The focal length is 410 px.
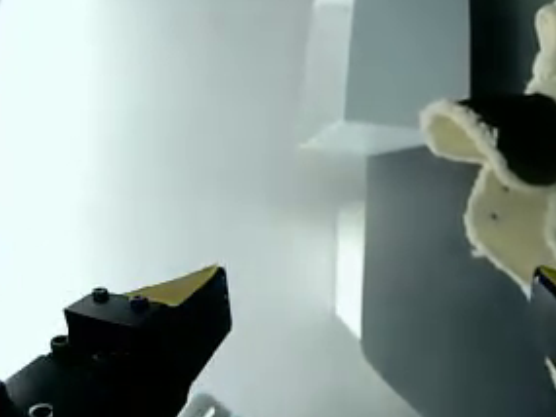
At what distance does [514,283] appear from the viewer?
31.4 cm

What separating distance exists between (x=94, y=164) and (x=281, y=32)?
97.3 centimetres

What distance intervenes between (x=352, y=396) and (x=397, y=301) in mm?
1271

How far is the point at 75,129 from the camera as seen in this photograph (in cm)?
159.3

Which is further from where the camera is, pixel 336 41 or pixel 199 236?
pixel 199 236

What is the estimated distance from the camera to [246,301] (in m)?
1.644

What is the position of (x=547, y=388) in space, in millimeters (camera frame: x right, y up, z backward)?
(197, -157, -255)

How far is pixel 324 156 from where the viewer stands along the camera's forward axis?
1663mm

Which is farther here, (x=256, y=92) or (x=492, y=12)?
(x=256, y=92)

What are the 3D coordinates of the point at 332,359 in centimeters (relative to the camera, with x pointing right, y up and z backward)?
(19.9, -64.5, -166.3)

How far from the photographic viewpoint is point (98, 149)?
1.603 metres

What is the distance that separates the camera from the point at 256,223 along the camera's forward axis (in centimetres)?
164.7

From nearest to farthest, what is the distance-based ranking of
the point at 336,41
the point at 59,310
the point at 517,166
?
the point at 517,166 → the point at 336,41 → the point at 59,310

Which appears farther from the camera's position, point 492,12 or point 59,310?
point 59,310

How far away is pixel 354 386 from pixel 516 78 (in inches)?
64.31

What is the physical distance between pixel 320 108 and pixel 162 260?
1122 mm

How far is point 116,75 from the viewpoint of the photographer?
5.258 feet

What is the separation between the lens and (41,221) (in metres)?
1.584

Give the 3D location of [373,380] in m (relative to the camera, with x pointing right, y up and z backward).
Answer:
(0.372, -0.772, -1.674)

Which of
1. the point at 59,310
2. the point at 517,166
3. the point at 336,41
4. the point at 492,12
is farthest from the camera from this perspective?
the point at 59,310

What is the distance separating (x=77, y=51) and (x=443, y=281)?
1.749 m

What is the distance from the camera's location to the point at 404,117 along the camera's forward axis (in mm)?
396

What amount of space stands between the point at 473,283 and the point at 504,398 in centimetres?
12.7
